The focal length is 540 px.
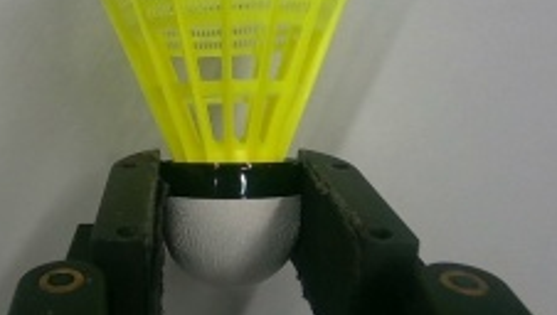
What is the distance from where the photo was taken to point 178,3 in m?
0.072

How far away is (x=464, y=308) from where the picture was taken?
0.220 feet

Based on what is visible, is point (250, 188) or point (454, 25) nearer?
point (250, 188)

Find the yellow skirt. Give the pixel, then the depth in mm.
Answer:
(223,3), 74 mm

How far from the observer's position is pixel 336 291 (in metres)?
0.079

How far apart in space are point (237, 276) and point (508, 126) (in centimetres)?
9.5

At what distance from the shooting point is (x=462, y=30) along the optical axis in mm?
158

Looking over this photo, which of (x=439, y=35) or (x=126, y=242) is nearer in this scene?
(x=126, y=242)

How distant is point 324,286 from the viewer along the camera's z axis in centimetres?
8.5

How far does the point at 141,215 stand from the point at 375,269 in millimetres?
33

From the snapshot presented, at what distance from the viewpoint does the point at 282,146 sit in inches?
3.56

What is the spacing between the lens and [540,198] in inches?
5.91

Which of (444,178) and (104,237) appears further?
(444,178)

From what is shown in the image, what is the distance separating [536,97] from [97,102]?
0.117 metres

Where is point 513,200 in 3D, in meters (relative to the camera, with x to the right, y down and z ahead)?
(0.059, 0.011, 0.148)

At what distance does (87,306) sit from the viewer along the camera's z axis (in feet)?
0.198

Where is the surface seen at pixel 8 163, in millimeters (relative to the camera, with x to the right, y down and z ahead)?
(-66, 2, 123)

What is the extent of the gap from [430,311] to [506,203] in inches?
3.56
